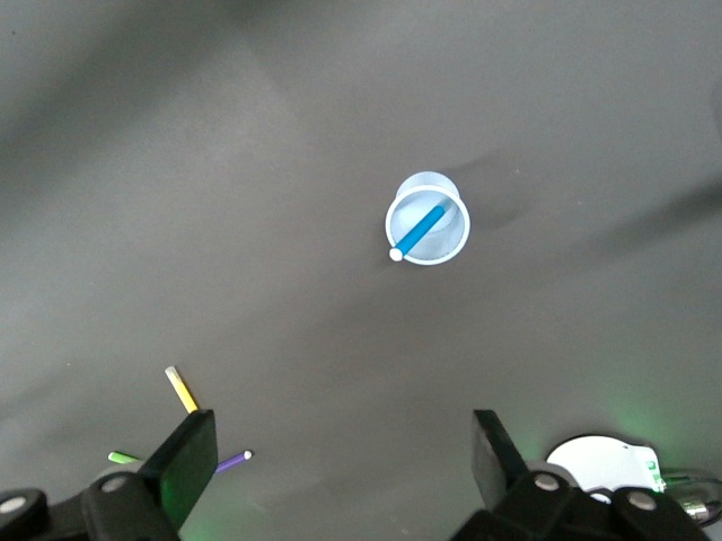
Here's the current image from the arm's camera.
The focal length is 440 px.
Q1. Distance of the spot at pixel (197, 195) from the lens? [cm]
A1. 60.8

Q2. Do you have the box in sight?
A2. No

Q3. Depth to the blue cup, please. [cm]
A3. 53.1

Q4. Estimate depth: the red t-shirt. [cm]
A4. Red t-shirt not found

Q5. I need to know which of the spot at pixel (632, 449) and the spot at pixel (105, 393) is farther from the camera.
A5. spot at pixel (105, 393)

